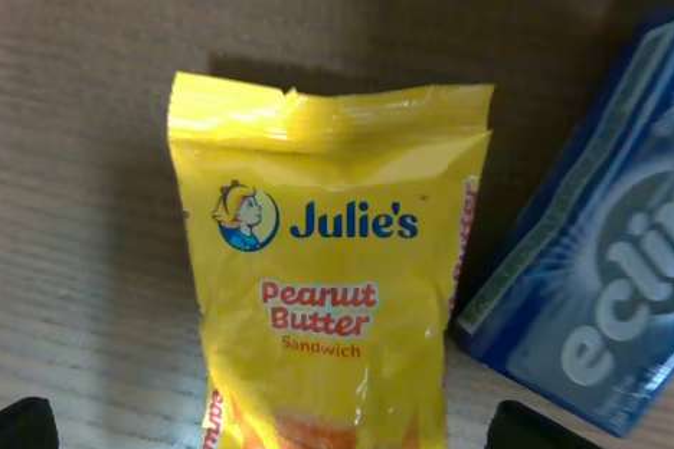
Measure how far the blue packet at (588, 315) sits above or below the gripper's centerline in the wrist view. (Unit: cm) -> 2.4 centimeters up
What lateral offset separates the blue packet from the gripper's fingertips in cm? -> 6.2 centimeters to the right
